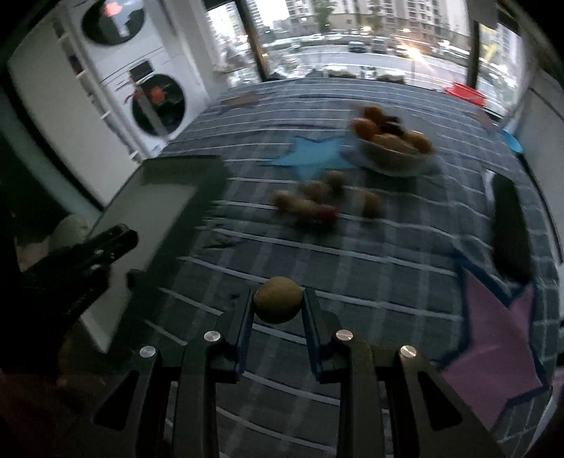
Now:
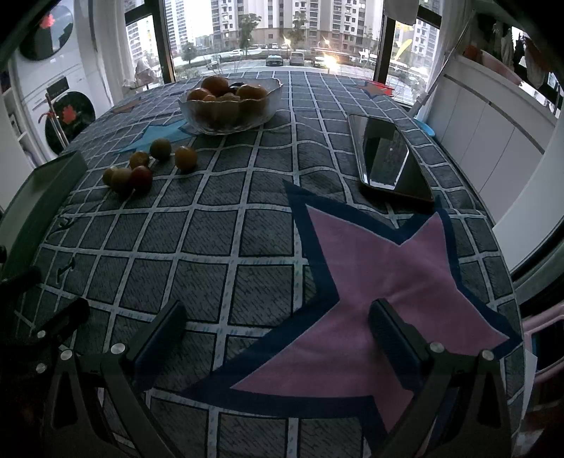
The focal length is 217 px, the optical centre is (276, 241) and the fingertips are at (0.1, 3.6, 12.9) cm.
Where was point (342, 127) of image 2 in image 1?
[476, 181]
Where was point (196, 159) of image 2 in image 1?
[378, 204]
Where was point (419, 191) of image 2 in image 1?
[524, 262]
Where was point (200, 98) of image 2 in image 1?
[372, 137]
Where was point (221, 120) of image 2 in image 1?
[394, 165]
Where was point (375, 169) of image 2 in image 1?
[501, 237]
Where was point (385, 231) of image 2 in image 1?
[504, 299]
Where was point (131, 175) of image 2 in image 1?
[319, 210]
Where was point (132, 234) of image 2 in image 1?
[329, 275]
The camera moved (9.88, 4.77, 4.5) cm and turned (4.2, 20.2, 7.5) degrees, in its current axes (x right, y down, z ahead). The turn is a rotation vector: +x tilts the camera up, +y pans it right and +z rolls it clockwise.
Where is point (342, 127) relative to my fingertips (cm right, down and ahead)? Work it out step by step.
Same point in image 1: (476, 181)
Lens distortion: too large to triangulate
Depth ≈ 23.9 cm
Right of the camera ≈ 8.3 cm
Down from the camera ≈ -14.4 cm
From the fingertips = (right, down, depth) − fingertips = (8.3, -14.4, 23.9) − (0.1, 3.6, 12.9) = (8.2, -18.0, 11.0) cm
Is that point where the fingertips would close? no
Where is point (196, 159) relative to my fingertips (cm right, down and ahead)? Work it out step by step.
Same point in image 1: (378, 204)
Lens distortion: too large to triangulate
Depth ≈ 18.4 cm
Right of the camera ≈ -7.5 cm
Down from the camera ≈ -7.7 cm
From the fingertips = (right, down, depth) − fingertips = (-7.5, -7.7, 18.4) − (0.1, 3.6, 12.9) = (-7.6, -11.3, 5.5) cm
Is that point where the fingertips would close? no
